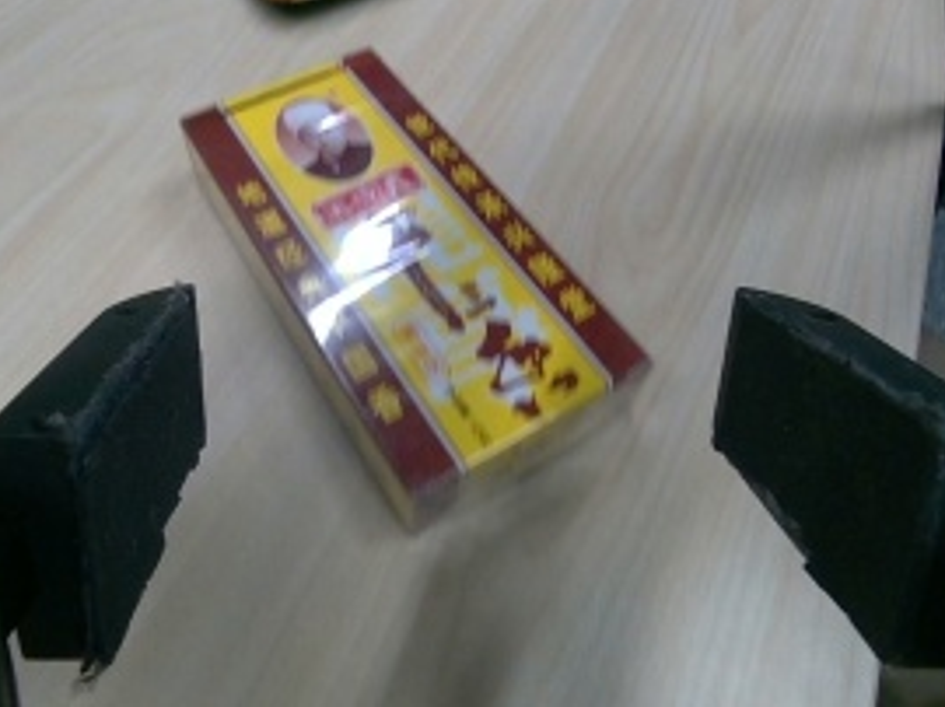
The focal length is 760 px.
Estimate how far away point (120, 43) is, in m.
0.255
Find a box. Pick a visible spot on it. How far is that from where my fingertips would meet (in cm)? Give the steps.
Where the fingertips would meet: at (460, 338), depth ≈ 11.4 cm
Box: at (463, 344), depth ≈ 15.7 cm
Ahead = object depth - fingertip depth = 15.7 - 11.4 = 4.3 cm
Right of the fingertips ≈ 0.4 cm
Down from the fingertips ≈ 0.4 cm
Total distance = √(ahead² + right² + down²) = √(4.3² + 0.4² + 0.4²) = 4.3 cm
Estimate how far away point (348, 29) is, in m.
0.259
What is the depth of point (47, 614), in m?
0.069
